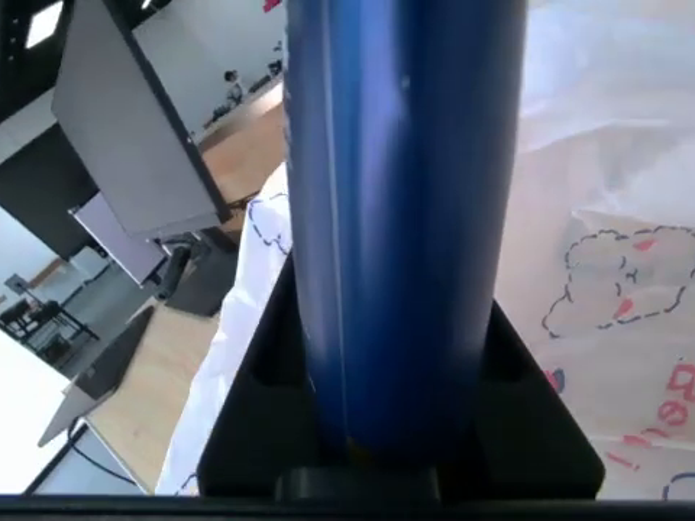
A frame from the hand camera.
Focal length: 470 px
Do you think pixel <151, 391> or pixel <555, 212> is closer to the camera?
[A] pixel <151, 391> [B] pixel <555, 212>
[B]
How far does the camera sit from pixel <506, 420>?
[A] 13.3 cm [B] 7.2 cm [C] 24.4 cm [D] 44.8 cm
[B]
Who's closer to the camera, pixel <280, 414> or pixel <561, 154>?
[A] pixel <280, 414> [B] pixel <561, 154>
[A]
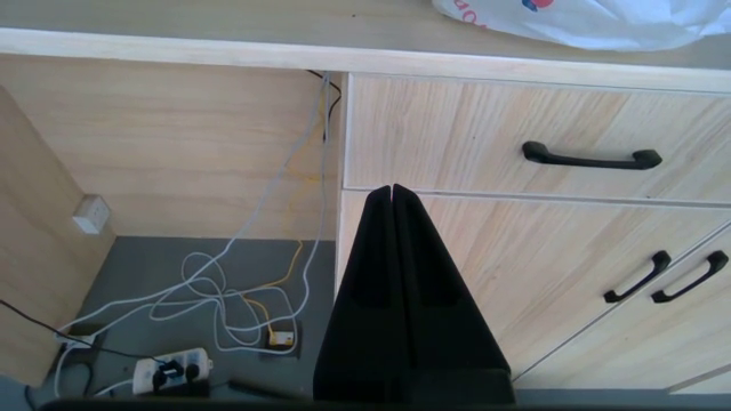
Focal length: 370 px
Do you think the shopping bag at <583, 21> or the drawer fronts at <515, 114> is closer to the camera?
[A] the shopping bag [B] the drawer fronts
[A]
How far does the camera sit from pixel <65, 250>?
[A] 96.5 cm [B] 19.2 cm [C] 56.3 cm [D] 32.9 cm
[A]
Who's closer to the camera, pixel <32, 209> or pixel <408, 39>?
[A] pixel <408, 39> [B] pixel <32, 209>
[A]
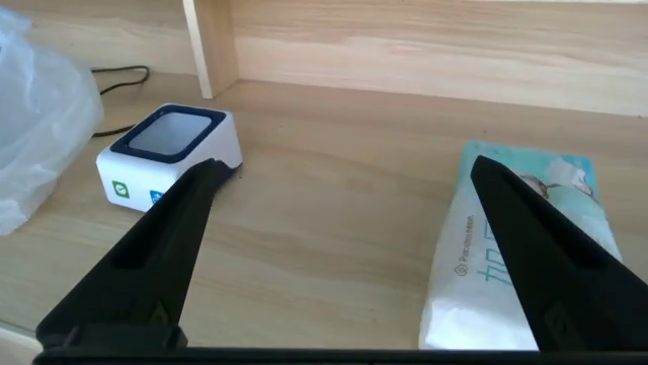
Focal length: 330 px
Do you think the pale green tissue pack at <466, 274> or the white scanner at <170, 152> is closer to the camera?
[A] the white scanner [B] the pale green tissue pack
[B]
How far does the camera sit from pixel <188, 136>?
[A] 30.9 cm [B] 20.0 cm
[A]
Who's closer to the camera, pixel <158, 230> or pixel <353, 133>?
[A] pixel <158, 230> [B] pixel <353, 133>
[A]
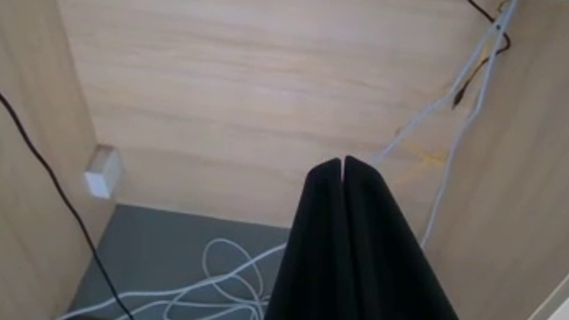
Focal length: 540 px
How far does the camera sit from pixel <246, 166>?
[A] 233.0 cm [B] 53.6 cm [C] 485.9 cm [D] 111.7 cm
[D]
